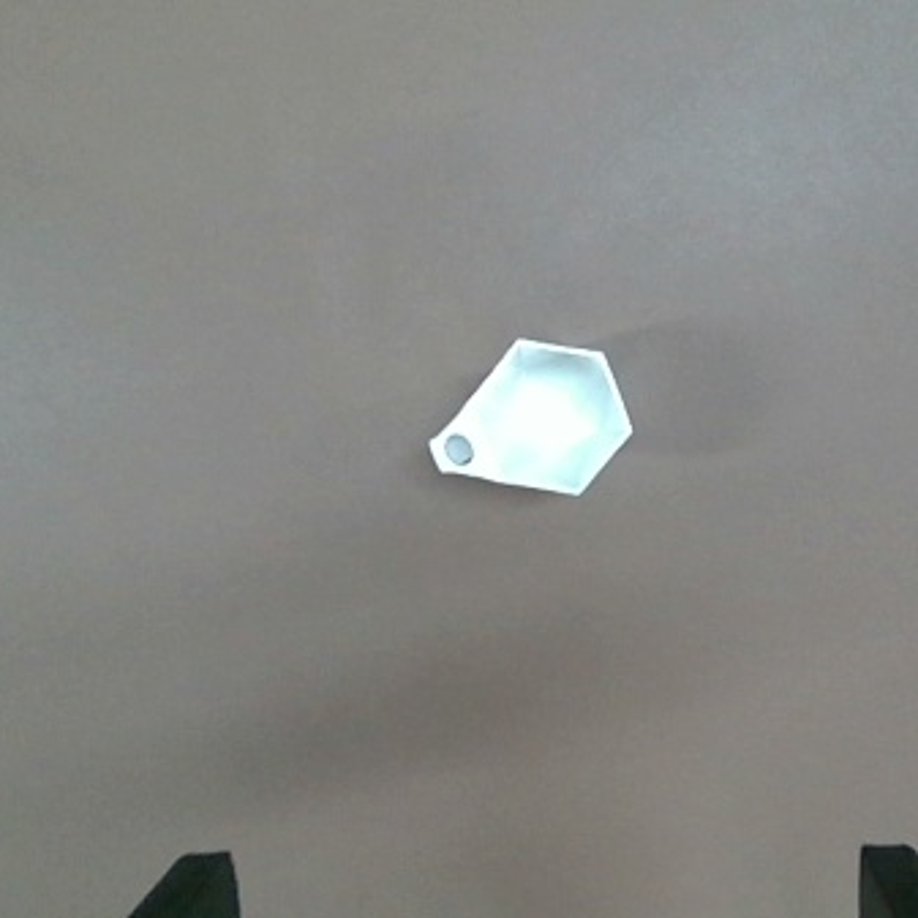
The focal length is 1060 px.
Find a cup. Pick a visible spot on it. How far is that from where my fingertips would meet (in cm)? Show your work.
Where the fingertips would meet: pixel (550, 867), depth ≈ 16.4 cm
Cup: pixel (537, 418), depth ≈ 64.6 cm
Forward = object depth − fingertip depth = 64.6 − 16.4 = 48.2 cm
Right of the fingertips ≈ -3.9 cm
Down from the fingertips ≈ -10.0 cm
Straight-line distance = √(forward² + right² + down²) = √(48.2² + (-3.9)² + (-10.0)²) = 49.4 cm
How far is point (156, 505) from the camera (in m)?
0.677
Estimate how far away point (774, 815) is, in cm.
70.2
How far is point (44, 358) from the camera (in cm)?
66.2
